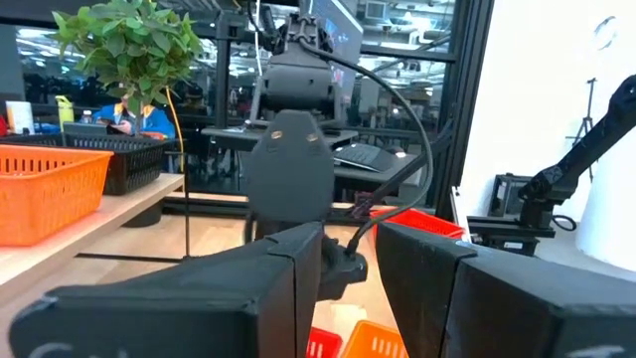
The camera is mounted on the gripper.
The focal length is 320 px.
how far from the black basket @ 133,168 are the gripper tips right now
(in millimetres) Return JSON.
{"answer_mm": 346}

Would a 70 mm advance of the TCP along its approach vector fall short of the red basket @ 325,341? Return JSON.
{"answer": true}

how much do i slide the jaws over and up or down so they're lined up on the red basket @ 325,341
(in millimetres) Return JSON. Count right and down as positive.
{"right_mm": -6, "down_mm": 192}

